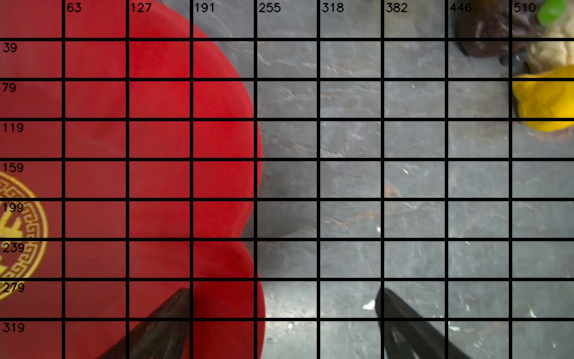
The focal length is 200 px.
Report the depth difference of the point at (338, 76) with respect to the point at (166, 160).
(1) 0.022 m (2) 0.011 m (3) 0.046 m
(3) 0.046 m
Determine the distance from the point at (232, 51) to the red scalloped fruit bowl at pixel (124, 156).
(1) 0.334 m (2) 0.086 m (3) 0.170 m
(2) 0.086 m
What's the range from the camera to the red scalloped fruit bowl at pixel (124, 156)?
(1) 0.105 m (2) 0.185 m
(1) 0.105 m
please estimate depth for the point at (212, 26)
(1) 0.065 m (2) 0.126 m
(2) 0.126 m
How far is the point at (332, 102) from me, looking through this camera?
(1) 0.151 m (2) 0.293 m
(1) 0.151 m
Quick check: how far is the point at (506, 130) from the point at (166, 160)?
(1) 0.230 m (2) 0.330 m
(2) 0.330 m
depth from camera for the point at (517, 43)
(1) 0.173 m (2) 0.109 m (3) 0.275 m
(1) 0.173 m
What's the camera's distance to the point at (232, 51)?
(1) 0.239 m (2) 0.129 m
(2) 0.129 m
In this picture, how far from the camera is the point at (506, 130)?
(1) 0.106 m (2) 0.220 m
(2) 0.220 m
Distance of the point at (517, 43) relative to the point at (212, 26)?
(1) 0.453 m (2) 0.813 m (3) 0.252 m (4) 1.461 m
(3) 0.252 m
